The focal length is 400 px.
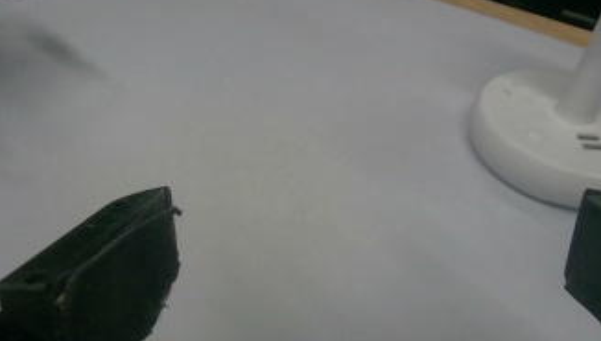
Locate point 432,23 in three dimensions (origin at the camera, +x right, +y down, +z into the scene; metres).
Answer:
(0.134, -0.150, 0.401)

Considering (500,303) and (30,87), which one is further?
(30,87)

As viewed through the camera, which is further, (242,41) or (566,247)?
(242,41)

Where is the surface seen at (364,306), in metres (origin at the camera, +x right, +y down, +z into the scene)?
(0.030, 0.064, 0.184)

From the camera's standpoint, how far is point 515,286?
0.616 feet

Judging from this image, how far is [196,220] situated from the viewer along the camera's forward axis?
22.5cm

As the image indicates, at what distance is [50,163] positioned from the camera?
0.859 ft

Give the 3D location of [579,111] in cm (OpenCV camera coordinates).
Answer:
(16.4, -3.5, 22.4)

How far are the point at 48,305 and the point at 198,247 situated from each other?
15.8cm

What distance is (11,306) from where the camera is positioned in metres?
0.06

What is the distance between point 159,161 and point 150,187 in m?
0.02

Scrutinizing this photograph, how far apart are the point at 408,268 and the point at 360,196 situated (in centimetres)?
5.3

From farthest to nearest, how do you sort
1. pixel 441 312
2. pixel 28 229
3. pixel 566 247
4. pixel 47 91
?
pixel 47 91 → pixel 28 229 → pixel 566 247 → pixel 441 312

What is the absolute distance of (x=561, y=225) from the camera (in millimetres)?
213

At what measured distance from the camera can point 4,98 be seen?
31.3cm

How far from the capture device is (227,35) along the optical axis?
0.38 m

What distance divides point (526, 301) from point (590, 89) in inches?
4.97

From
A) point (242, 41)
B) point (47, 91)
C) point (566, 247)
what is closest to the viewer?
point (566, 247)

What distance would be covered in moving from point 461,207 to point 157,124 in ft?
0.69

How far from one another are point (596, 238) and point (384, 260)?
0.432 feet

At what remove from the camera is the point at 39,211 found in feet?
0.76

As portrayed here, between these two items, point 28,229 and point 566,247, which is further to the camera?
point 28,229

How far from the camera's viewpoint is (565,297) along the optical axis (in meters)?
0.18
